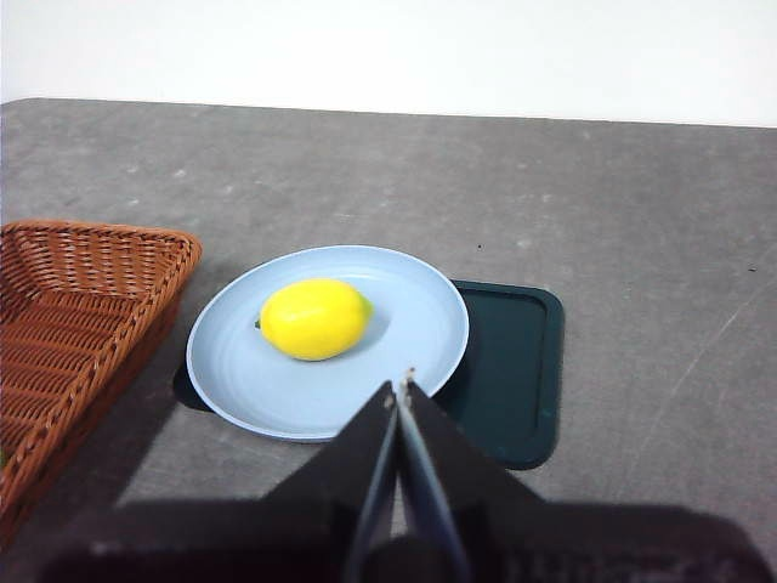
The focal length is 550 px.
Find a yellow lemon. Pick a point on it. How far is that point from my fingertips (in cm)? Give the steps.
Where the fingertips would meet: pixel (402, 421), depth: about 12.3 cm
Yellow lemon: pixel (313, 318), depth: about 36.3 cm
Forward = object depth - fingertip depth = 36.3 - 12.3 = 24.0 cm
Right of the fingertips: about -5.7 cm
Down from the fingertips: about -1.0 cm
Distance = sqrt(forward^2 + right^2 + down^2) = sqrt(24.0^2 + (-5.7)^2 + (-1.0)^2) = 24.7 cm
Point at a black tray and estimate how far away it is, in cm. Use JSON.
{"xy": [510, 366], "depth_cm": 38.9}
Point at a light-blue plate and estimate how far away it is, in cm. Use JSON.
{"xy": [419, 318], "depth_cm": 41.9}
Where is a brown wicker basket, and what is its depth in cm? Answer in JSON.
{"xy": [73, 305], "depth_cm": 46.2}
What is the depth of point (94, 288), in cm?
46.9
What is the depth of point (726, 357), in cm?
38.9
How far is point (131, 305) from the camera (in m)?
0.46
